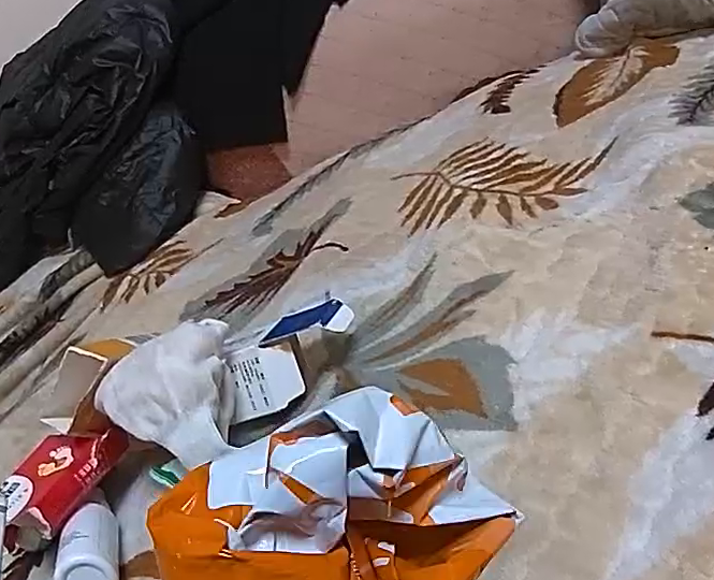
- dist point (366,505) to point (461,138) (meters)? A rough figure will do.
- Roughly 0.46 m
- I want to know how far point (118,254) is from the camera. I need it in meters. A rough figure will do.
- Roughly 0.67 m
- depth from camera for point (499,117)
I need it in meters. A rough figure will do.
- Roughly 0.53 m
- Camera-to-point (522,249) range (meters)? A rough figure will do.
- Roughly 0.34 m
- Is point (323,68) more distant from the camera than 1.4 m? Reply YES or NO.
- NO
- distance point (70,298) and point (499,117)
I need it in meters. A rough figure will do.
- Roughly 0.47 m
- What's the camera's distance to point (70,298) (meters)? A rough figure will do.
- Roughly 0.67 m
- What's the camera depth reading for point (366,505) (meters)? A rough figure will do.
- Roughly 0.10 m
